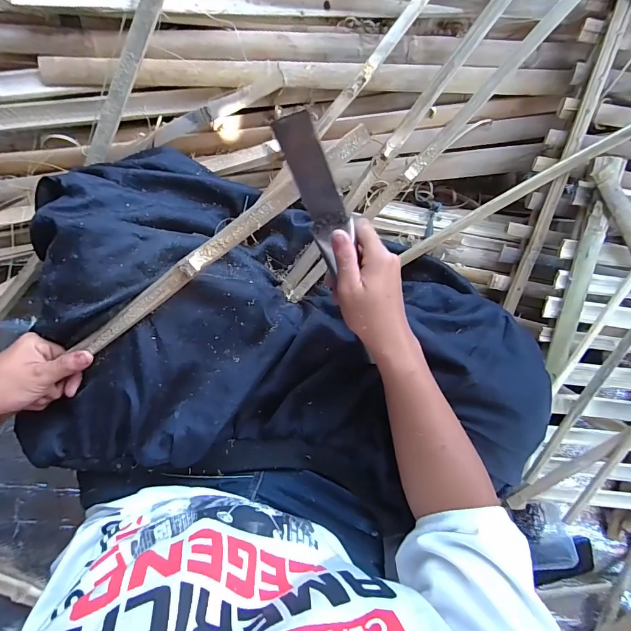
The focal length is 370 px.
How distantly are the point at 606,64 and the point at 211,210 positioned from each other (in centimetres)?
50.4

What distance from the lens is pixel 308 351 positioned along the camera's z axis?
1.525 feet

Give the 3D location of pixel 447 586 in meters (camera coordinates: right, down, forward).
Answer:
(0.104, 0.215, 0.293)

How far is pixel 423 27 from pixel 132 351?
51.1cm

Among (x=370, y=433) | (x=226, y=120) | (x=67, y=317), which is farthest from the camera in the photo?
(x=226, y=120)

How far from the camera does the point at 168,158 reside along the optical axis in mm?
468

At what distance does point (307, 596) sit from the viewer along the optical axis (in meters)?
0.284

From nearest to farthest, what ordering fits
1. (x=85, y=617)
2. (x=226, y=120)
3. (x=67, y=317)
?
(x=85, y=617)
(x=67, y=317)
(x=226, y=120)

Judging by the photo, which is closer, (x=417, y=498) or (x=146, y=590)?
(x=146, y=590)

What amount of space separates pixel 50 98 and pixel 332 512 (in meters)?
0.631

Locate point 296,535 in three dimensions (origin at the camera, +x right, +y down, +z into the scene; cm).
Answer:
(-1.9, 22.4, 37.8)

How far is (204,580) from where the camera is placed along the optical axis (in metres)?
0.278

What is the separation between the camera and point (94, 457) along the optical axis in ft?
1.284

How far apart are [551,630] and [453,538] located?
0.085 metres

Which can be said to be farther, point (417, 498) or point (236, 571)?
point (417, 498)

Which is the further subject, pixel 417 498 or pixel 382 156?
pixel 382 156

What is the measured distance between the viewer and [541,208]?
1.620 ft

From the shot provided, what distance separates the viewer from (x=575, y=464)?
1.859ft

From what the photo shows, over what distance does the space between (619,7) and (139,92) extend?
57.0 centimetres

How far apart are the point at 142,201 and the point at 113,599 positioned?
1.240ft

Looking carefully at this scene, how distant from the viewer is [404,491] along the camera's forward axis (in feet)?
1.314

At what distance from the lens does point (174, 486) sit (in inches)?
16.38

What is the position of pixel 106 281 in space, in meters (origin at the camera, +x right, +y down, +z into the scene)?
(-0.205, -0.033, 0.365)
